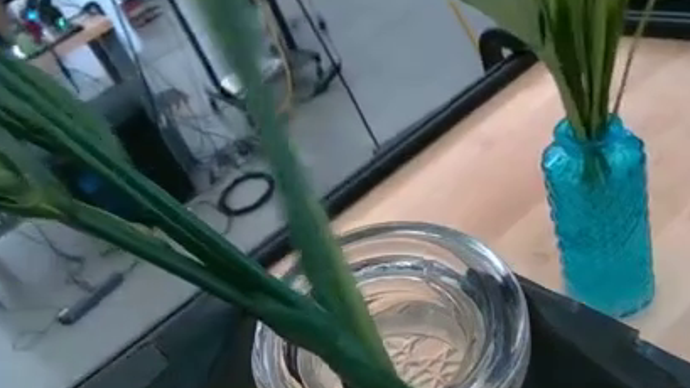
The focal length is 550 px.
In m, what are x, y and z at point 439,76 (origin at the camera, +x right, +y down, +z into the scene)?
(0.446, -0.556, 2.636)

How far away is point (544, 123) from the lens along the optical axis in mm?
550

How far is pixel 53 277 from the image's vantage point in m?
2.431

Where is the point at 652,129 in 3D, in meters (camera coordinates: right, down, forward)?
(0.267, -0.056, 0.487)

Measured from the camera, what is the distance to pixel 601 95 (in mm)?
284

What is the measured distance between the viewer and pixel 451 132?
1.965ft

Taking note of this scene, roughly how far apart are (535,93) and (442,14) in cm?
283.3

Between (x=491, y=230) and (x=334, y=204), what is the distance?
0.163 metres

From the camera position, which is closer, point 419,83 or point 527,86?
point 527,86

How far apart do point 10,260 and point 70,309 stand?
2.795 ft

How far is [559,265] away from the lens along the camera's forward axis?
0.406 meters

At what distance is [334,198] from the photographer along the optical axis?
0.555 m

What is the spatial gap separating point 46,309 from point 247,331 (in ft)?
8.366

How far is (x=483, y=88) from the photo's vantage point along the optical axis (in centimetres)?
62.2

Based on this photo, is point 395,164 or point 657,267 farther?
point 395,164

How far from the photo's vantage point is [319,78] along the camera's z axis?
9.670 feet

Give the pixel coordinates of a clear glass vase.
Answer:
(392, 339)

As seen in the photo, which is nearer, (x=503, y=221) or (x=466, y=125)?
(x=503, y=221)
